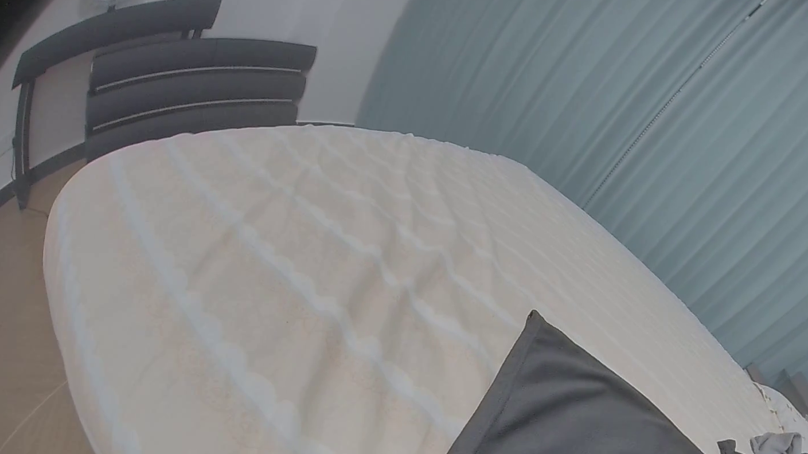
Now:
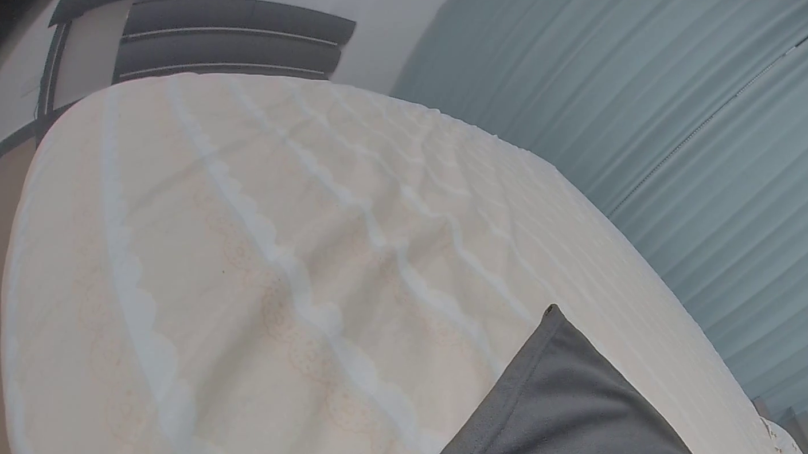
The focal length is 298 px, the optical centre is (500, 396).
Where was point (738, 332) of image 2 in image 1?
[725, 302]
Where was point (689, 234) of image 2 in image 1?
[664, 214]
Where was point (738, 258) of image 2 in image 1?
[715, 232]
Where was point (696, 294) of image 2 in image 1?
[679, 270]
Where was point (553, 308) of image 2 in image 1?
[534, 313]
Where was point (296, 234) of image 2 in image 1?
[331, 286]
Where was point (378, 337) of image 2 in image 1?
[407, 357]
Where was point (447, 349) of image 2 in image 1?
[456, 359]
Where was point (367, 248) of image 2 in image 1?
[385, 289]
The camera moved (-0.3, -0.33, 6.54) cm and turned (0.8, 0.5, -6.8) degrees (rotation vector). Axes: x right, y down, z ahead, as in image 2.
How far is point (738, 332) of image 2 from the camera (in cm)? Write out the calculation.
Match in image 1: (725, 302)
Lens distortion: too large to triangulate
Estimated depth ≈ 130.5 cm
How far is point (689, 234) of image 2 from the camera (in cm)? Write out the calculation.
Match in image 1: (664, 214)
Lens distortion: too large to triangulate
Estimated depth ≈ 119.0 cm
